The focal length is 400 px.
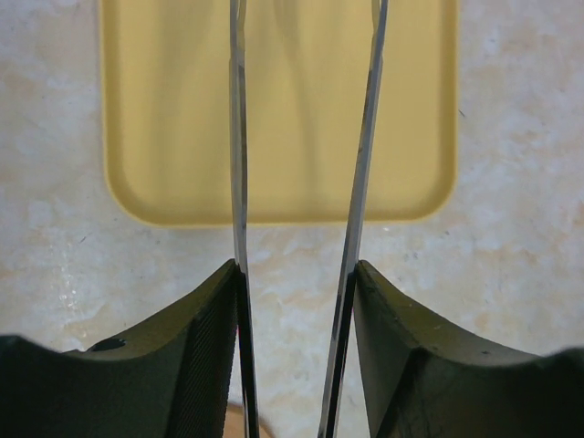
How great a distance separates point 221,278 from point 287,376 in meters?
0.169

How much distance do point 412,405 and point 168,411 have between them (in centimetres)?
4.4

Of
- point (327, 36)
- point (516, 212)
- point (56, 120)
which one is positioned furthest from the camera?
point (516, 212)

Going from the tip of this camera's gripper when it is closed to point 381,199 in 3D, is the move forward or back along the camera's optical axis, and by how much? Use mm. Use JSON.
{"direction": "forward", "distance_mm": 117}

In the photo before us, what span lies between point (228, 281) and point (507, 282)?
246mm

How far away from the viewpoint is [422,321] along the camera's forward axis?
0.089 metres

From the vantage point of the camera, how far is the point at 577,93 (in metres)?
0.289

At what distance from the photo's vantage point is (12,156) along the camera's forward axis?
23.0 cm

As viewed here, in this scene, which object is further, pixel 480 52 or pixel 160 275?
pixel 480 52

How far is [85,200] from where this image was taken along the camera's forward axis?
23.8 cm

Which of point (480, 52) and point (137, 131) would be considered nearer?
point (137, 131)

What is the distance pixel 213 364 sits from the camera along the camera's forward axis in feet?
0.311

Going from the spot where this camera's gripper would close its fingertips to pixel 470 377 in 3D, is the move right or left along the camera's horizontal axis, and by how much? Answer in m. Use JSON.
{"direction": "right", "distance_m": 0.021}

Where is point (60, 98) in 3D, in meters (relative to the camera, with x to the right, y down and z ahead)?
(-0.137, -0.072, 0.233)

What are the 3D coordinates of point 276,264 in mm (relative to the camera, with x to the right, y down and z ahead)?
(-10, 30, 259)

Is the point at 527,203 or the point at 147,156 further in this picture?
the point at 527,203

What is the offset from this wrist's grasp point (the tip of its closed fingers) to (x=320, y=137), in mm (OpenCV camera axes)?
(17, -73, 109)

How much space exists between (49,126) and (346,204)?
187 mm

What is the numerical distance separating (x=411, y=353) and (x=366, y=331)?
0.044 meters

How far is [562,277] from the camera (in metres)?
0.295

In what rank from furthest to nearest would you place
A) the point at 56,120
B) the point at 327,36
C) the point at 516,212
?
the point at 516,212 > the point at 327,36 > the point at 56,120

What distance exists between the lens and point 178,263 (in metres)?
0.249

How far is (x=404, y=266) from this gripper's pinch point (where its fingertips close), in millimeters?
147

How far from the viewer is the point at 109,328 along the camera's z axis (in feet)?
0.801

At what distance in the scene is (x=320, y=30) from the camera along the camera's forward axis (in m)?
0.254

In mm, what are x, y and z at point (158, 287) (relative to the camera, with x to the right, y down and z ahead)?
(-84, 43, 248)

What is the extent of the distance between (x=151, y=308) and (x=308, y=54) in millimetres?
190
